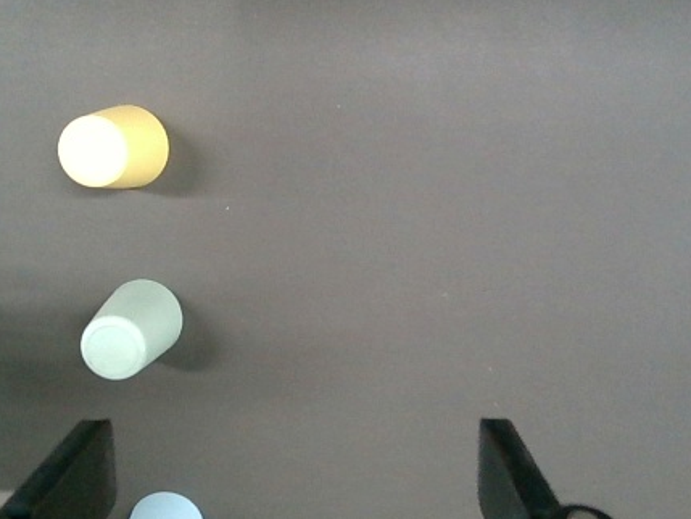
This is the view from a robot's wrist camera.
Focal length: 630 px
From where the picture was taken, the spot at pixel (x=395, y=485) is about 65cm away.
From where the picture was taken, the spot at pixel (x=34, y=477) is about 12cm away.
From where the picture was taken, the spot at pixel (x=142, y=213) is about 58cm away.
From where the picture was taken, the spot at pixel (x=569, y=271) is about 60cm away.
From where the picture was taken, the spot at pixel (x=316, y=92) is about 56cm away.
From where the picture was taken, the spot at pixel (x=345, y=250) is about 59cm away.
